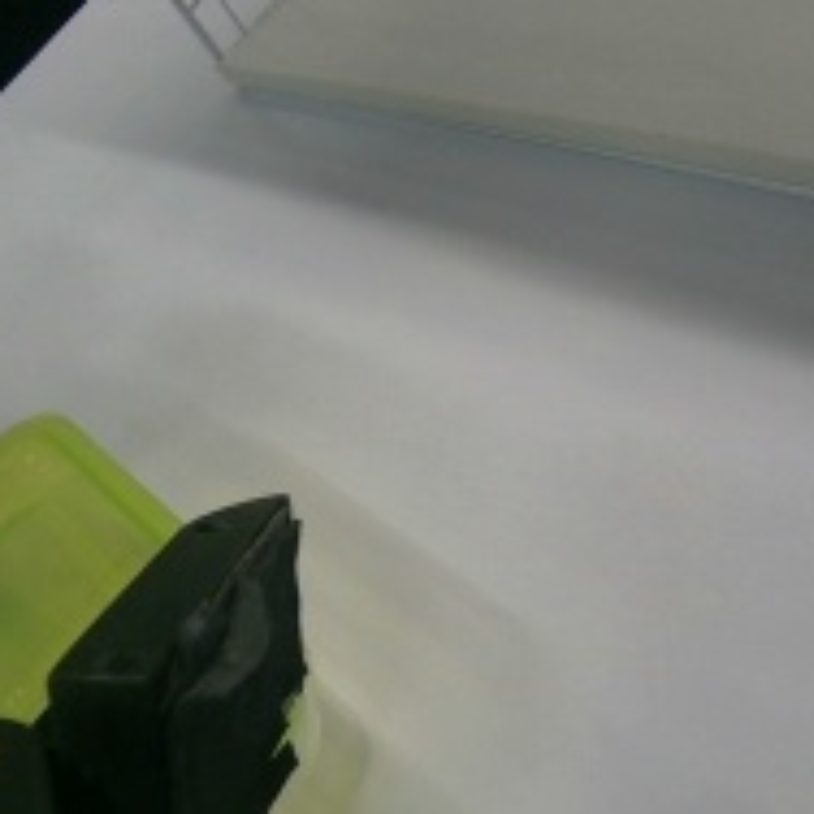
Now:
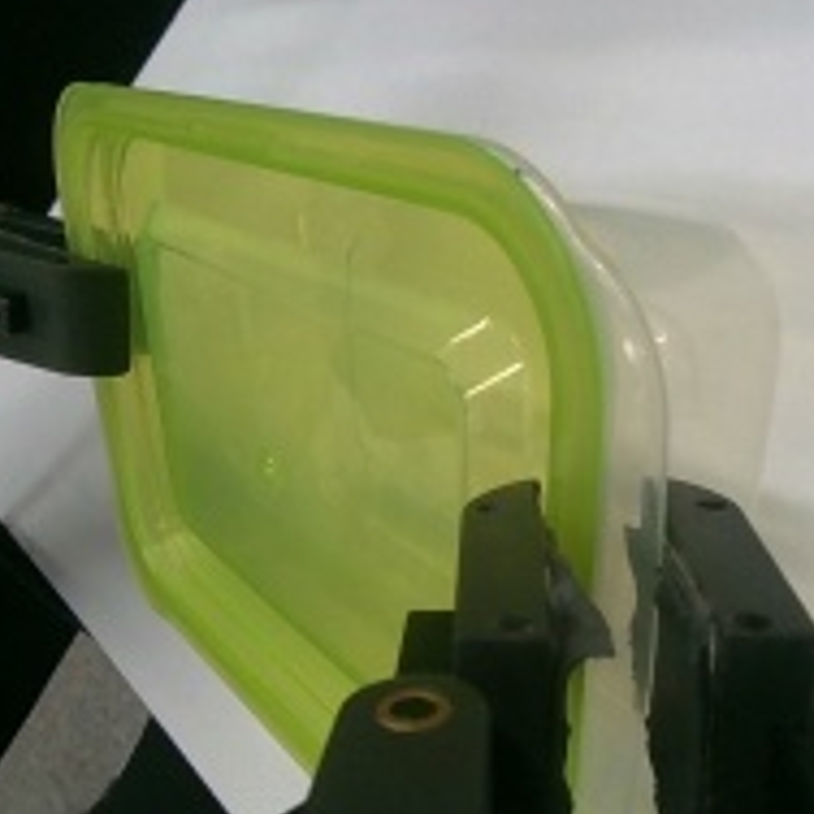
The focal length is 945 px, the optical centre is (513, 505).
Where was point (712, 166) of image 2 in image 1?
[414, 450]
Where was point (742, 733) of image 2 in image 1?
on the gripper
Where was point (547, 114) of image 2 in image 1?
[298, 354]
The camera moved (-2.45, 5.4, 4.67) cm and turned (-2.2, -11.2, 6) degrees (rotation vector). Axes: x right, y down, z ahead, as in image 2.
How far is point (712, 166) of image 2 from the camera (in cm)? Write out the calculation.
Match in image 1: (414, 450)
Lens distortion: small
Without the rotation = (414, 450) rotated by (2.2, 11.2, -6) degrees = (592, 415)
Parallax in y = 415 - 166 = 249 px
Pixels from centre = 415 - 505 = -90 px
Depth = (focal length * move down - pixels from centre * move ahead) / parallax = (945 * 5.4 - (-90) * 4.67) / 249 = (5103 - (-420.3)) / 249 = 5523.3 / 249 = 22.2 cm
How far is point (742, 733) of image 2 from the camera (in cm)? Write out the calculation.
Match in image 1: it moves with the camera, so can't triangulate
Depth by eye: about 7.7 cm
